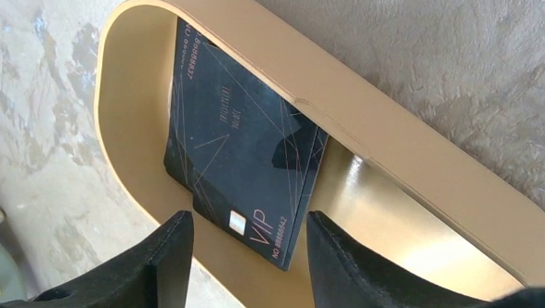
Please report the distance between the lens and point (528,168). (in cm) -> 12.7
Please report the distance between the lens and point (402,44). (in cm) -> 13.5
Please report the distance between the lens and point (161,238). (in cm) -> 11.1
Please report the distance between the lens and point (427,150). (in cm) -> 12.2
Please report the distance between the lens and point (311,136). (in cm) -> 14.7
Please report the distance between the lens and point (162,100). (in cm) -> 19.4
